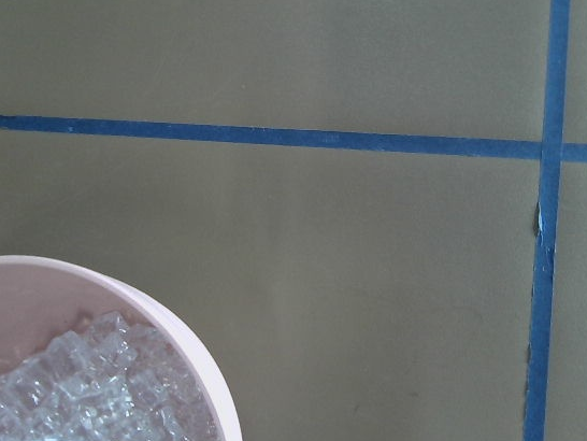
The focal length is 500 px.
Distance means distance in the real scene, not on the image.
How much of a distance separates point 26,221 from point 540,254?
311 millimetres

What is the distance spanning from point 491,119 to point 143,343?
0.228m

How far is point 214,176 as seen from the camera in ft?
0.992

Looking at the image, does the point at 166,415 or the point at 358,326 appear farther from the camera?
the point at 358,326

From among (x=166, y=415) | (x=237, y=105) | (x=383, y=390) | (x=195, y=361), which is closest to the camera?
(x=195, y=361)

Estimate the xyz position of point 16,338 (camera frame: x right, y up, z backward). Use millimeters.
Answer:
(-158, -67, -284)

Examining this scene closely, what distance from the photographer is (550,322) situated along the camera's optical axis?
0.875 ft

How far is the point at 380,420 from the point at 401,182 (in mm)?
133

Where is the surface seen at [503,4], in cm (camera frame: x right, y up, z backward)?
(12.0, 12.3, -28.3)

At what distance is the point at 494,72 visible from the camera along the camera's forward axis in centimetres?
28.1

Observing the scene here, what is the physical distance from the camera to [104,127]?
0.316 metres

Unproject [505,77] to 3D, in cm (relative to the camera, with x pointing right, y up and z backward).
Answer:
(12.0, 8.0, -28.0)

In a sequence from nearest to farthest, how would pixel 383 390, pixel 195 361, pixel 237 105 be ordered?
pixel 195 361 → pixel 383 390 → pixel 237 105

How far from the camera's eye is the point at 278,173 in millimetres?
296

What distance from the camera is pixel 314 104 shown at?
11.65 inches

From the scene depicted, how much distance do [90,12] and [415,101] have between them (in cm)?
21.8

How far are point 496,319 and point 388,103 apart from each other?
0.443 feet

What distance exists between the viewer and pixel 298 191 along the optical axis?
294mm

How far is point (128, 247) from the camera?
1.008 ft

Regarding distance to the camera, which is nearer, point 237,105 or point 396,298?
point 396,298

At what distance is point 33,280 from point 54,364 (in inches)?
2.08

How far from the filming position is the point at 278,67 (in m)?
0.301

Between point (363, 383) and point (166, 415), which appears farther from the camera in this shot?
point (363, 383)
